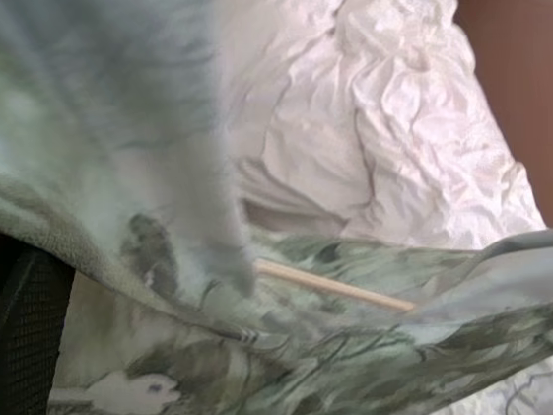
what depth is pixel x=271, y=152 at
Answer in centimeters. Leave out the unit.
131.1
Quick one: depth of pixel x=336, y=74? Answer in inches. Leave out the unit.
51.6
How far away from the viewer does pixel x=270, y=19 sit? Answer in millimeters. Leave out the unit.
1318
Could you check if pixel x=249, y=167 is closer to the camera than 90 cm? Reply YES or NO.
NO.
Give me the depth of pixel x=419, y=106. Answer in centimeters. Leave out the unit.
142.1
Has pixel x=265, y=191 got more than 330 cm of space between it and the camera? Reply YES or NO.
NO.
